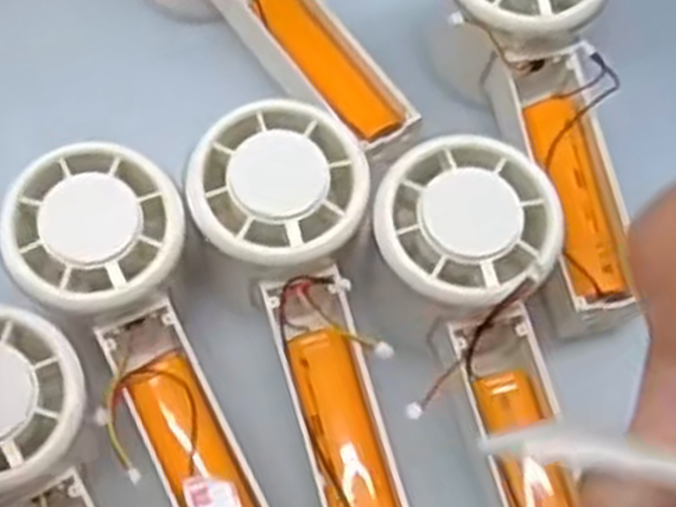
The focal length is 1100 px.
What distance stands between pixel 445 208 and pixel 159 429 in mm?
111

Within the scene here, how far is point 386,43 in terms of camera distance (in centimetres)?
44.6

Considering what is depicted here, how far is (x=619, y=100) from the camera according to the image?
0.453m

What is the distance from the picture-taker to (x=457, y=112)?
0.419 m

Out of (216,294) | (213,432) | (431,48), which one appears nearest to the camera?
(213,432)

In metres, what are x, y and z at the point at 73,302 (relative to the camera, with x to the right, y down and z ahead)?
(-0.081, 0.015, 0.330)

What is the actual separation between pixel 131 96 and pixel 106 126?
1.7 cm

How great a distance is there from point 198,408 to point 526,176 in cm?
12.4

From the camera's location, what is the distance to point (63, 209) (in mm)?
334

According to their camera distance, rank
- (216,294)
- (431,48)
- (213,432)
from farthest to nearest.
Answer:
(431,48)
(216,294)
(213,432)

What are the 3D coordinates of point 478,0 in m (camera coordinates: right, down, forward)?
(0.047, -0.085, 0.383)

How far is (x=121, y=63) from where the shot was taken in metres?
0.428

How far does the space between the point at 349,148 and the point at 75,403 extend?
0.116 meters

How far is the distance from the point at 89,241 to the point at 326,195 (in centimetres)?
7.5

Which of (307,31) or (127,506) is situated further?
(307,31)

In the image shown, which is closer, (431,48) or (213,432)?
(213,432)

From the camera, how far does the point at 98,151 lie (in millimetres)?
344

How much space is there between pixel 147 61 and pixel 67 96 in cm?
3.5

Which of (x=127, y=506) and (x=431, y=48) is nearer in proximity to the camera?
(x=127, y=506)

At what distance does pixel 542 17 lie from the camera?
382 millimetres

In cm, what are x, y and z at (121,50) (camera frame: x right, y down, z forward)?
(-8.6, -8.0, 43.2)

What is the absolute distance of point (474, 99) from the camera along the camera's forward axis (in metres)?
0.420

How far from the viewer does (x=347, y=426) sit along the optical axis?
34.3cm
